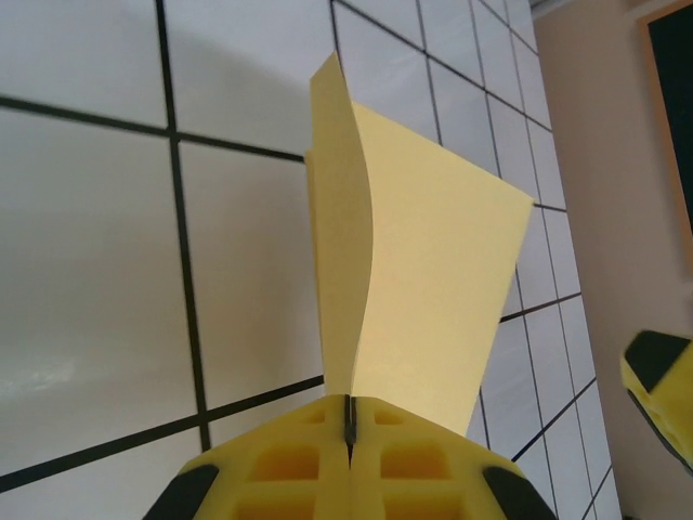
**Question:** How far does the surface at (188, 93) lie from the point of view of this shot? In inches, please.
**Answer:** 6.3 in

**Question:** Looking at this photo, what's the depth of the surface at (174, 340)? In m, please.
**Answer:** 0.142 m

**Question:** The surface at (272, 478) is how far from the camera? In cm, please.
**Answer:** 7.1 cm

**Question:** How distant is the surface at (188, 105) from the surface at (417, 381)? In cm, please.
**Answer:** 12.8 cm

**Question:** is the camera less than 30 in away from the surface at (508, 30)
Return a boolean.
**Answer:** true

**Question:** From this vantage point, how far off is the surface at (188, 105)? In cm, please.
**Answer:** 16.0 cm

